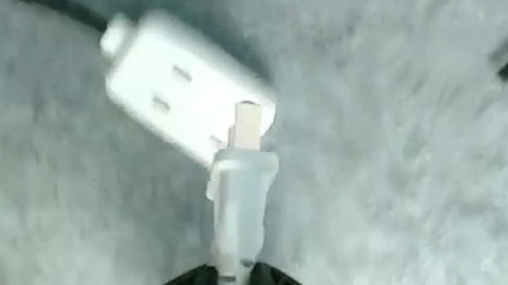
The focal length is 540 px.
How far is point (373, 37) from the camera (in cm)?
17.5
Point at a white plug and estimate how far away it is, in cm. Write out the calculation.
Position in the image: (170, 78)
Edge pixels: (151, 129), (212, 43)
Span in the image = sqrt((212 - 151)^2 + (129 - 43)^2) = 105 px
Physical span: about 3.4 cm
Distance = focal length * physical span / span in the image = 540 * 3.4 / 105 = 17.5 cm
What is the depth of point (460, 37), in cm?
17.5
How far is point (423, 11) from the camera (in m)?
0.171
